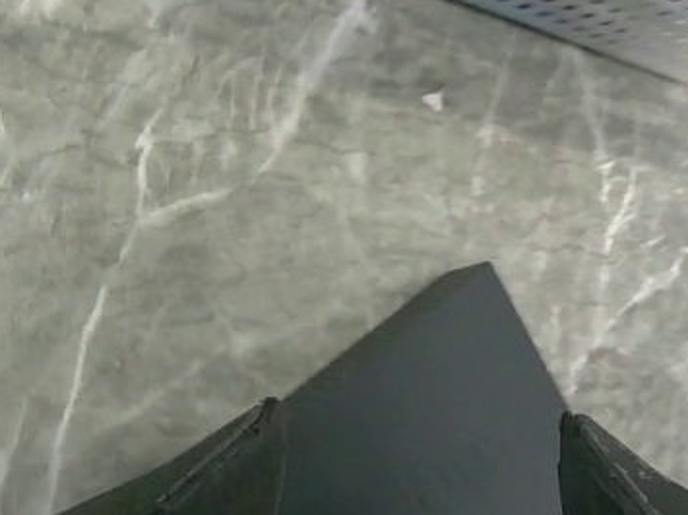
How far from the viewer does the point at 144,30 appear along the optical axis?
9.35 inches

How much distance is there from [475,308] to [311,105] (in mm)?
87

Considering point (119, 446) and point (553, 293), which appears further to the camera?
point (553, 293)

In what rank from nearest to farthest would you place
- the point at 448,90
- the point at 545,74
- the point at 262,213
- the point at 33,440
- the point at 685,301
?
the point at 33,440
the point at 262,213
the point at 448,90
the point at 545,74
the point at 685,301

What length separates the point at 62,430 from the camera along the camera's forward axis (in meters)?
0.204

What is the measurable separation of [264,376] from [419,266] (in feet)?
0.235

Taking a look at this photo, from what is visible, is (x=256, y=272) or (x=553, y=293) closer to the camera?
(x=256, y=272)

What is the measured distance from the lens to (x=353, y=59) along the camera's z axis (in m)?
0.274

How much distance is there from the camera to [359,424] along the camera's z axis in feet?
0.715

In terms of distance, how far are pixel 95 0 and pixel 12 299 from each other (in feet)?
0.289

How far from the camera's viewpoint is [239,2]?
0.256 meters

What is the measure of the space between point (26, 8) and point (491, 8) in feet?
0.517

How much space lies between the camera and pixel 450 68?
11.68 inches

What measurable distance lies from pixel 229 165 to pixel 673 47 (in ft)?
0.628

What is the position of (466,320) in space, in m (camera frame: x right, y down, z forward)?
(0.040, 0.021, 0.245)

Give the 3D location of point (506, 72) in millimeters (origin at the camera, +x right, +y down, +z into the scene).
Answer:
(67, -75, 312)

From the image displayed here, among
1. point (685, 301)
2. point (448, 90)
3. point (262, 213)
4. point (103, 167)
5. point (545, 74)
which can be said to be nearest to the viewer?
point (103, 167)

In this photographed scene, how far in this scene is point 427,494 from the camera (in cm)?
22.5

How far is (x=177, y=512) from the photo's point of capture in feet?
0.305

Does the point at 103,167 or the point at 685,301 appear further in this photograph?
the point at 685,301

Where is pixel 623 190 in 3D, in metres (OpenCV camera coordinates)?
(0.128, -0.031, 0.338)

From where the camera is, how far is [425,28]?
294mm

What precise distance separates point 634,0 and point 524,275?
10.7cm
